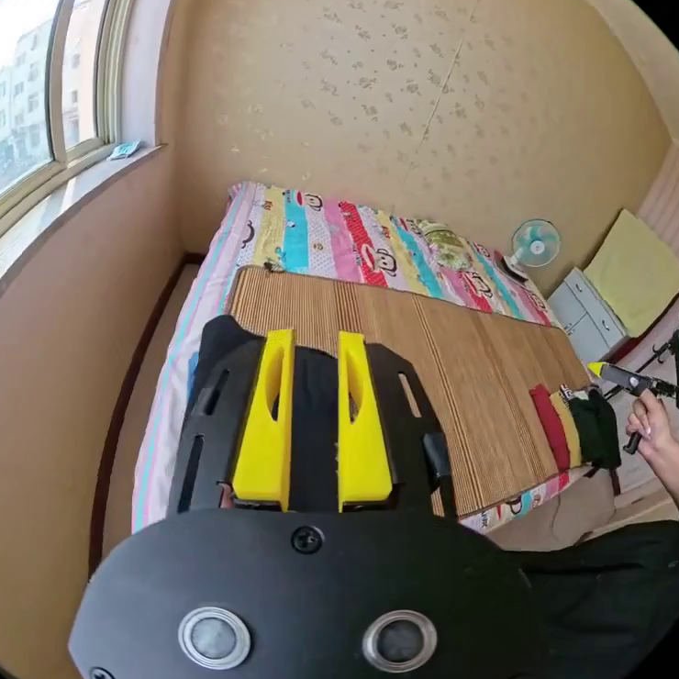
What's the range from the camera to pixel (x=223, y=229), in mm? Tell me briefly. Somewhere near 1043 mm.
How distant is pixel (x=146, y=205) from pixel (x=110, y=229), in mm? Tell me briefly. Approximately 337 mm.
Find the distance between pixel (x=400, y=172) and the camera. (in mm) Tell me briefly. I'd say 1415 mm.
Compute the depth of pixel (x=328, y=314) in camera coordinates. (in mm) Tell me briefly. 909 mm from the camera.
